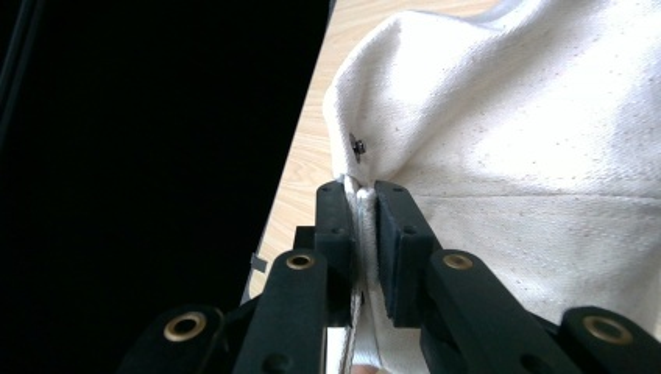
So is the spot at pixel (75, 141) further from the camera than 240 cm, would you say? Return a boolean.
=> False
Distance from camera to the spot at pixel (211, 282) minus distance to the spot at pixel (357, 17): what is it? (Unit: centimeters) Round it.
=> 72
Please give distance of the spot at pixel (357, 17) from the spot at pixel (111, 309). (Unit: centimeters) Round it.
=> 114
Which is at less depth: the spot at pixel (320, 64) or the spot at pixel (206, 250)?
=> spot at pixel (320, 64)
